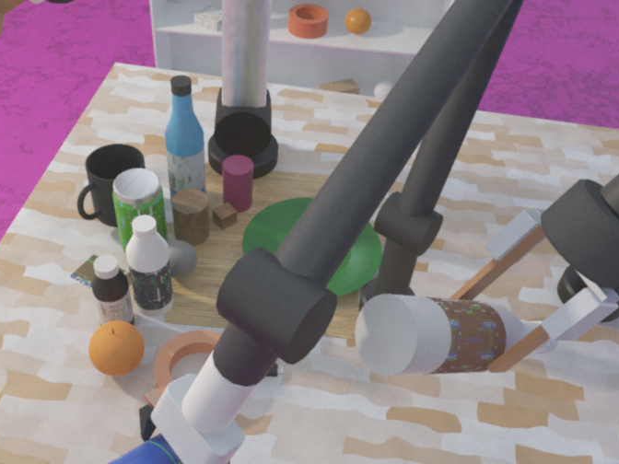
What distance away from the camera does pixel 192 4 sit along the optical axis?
1.985m

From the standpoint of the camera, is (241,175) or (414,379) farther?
(241,175)

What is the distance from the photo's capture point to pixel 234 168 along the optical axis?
1052 millimetres

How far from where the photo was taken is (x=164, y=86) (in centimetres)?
134.7

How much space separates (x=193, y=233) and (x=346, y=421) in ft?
1.208

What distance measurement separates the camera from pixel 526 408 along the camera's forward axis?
0.891m

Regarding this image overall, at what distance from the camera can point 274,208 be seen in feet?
3.604

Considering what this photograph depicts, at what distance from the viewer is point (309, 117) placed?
1.308m

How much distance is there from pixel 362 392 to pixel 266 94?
534 millimetres

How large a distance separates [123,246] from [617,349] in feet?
2.392

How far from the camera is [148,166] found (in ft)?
3.838

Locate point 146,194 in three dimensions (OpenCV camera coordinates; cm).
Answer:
(-22.8, -5.2, 93.1)

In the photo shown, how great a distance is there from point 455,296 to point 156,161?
738 millimetres

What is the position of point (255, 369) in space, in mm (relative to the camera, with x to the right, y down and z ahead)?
(-40, 102, 494)

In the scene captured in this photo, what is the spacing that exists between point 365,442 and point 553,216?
442mm

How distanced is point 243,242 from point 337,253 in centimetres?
56.0

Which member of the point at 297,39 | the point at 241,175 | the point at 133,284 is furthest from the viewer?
the point at 297,39

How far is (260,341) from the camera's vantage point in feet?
1.532

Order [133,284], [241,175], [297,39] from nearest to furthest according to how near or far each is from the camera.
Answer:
[133,284] < [241,175] < [297,39]

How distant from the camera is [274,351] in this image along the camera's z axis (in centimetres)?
46.3

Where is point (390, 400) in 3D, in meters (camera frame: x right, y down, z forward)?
(0.104, 0.220, 0.881)

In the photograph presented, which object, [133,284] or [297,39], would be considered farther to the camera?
[297,39]

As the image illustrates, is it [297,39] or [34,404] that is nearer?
[34,404]
